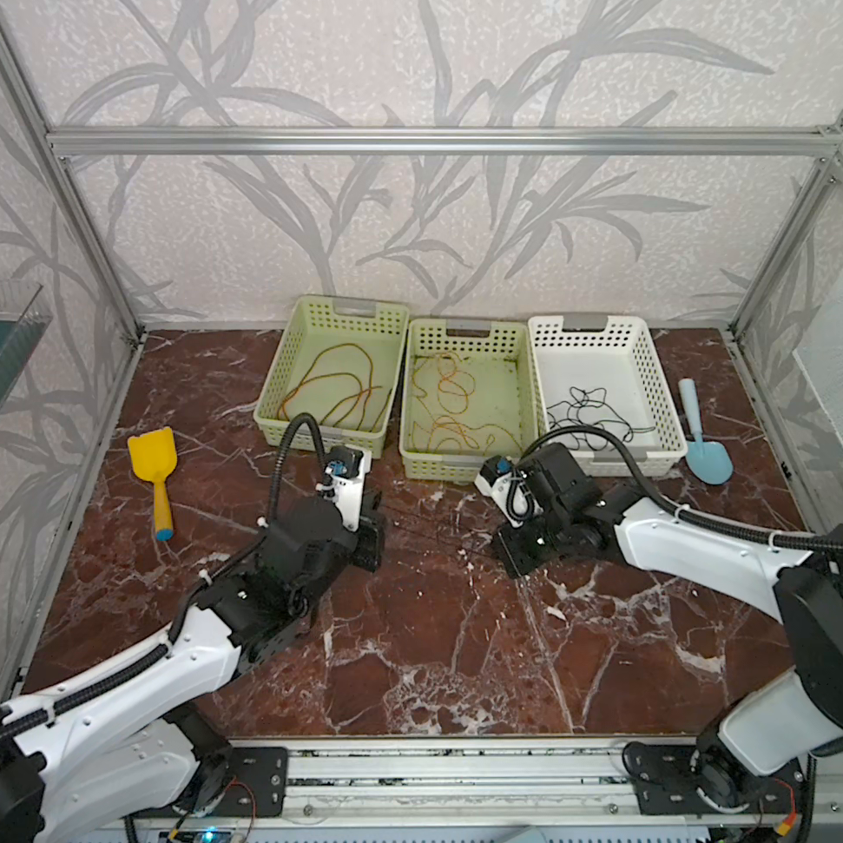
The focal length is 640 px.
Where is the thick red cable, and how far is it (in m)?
(282, 410), 1.096 m
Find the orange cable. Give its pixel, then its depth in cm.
(444, 387), 114.1 cm
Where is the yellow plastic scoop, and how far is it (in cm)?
(154, 453), 104.2 cm
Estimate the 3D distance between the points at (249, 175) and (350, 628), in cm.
71.1
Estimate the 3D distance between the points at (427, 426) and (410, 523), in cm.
15.9
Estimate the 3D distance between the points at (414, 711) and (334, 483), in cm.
33.9
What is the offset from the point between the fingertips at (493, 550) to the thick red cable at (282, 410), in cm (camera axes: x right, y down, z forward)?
-33.6, -19.0, 19.4
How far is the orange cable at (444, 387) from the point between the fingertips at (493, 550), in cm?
33.5
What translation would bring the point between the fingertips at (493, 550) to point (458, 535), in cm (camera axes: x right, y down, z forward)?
-4.4, -0.7, 6.4
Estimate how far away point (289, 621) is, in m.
0.611
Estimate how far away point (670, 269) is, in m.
1.197
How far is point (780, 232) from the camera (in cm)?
111.1
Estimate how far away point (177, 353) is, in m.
1.203
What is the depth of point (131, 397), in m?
1.137
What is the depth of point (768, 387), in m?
1.203
